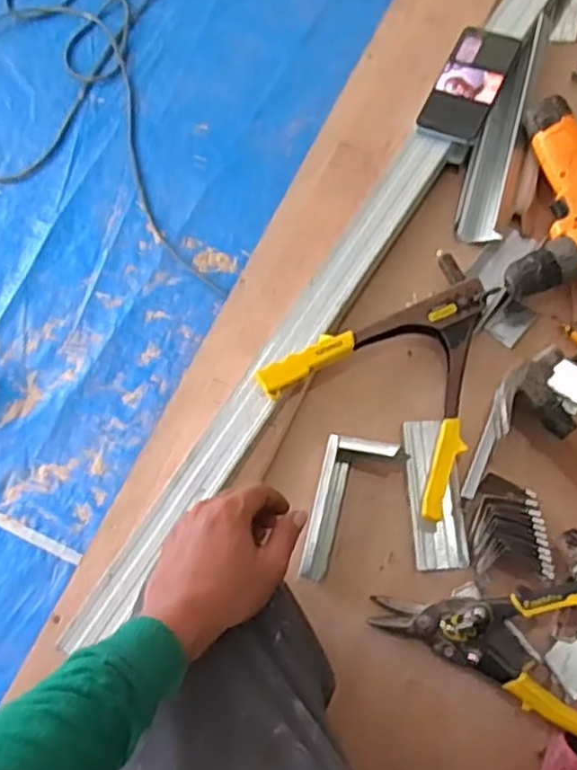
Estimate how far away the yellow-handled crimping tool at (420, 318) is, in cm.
73.0
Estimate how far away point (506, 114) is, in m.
0.810
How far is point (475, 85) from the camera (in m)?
0.820
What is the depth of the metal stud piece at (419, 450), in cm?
71.4
